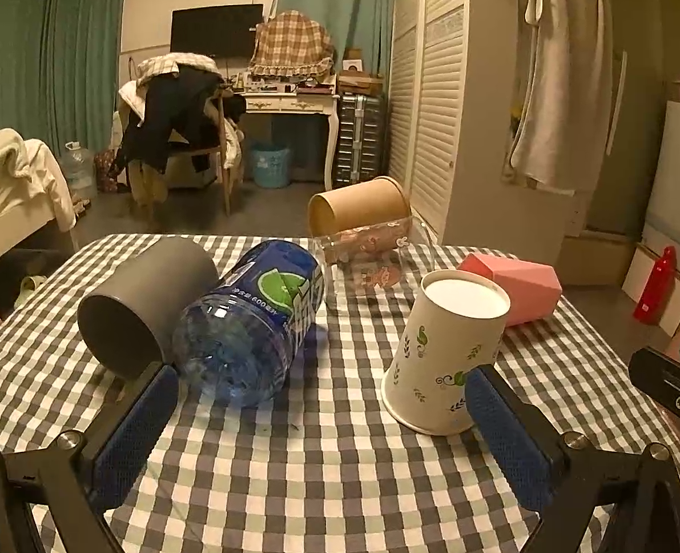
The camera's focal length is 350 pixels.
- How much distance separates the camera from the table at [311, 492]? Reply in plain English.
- I'd say 15.3cm.
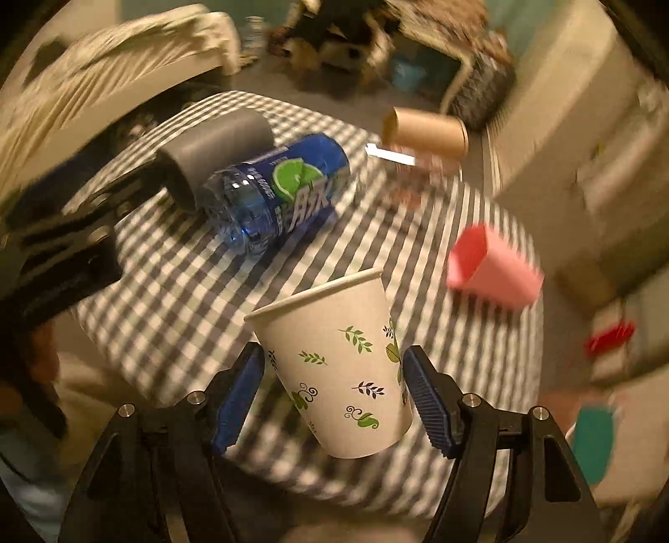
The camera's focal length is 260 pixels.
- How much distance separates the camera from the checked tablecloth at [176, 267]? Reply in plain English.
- I'd say 18.1cm.
